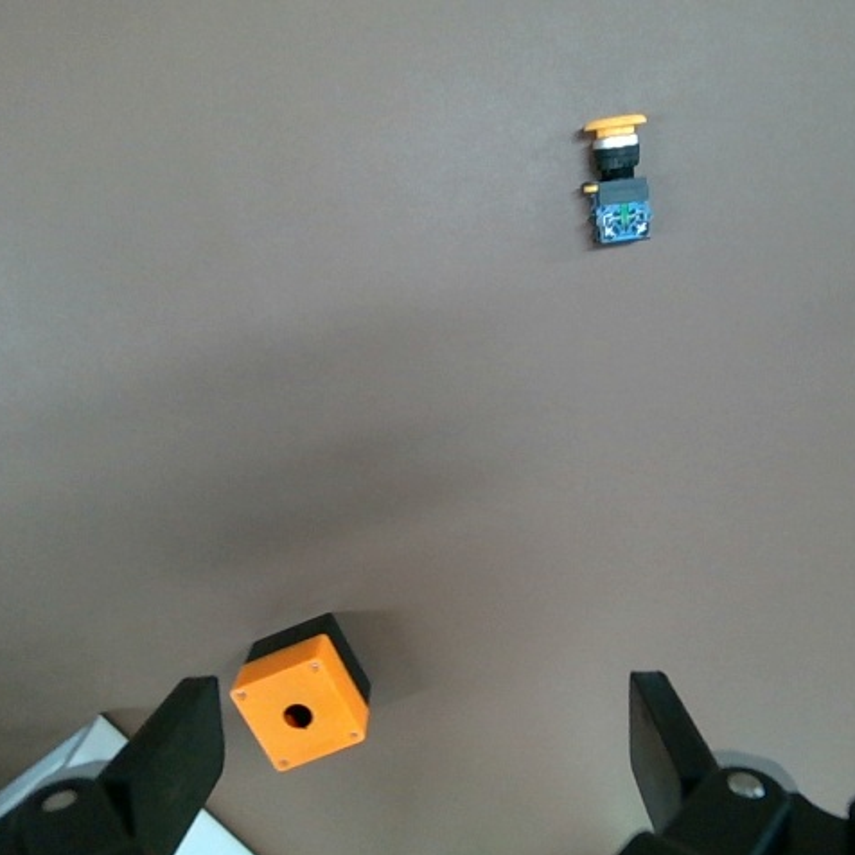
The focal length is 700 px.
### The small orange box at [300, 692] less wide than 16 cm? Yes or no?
Yes.

